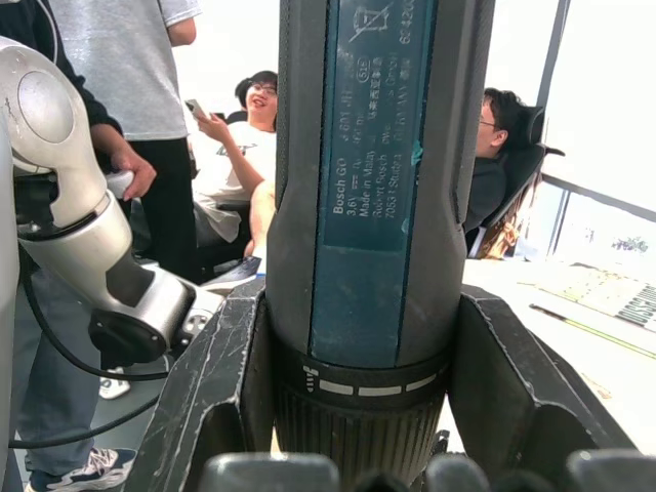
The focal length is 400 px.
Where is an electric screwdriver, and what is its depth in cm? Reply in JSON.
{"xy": [381, 79], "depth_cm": 6.0}
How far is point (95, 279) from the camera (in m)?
0.29
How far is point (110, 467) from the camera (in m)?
1.03
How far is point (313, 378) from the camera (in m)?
0.07
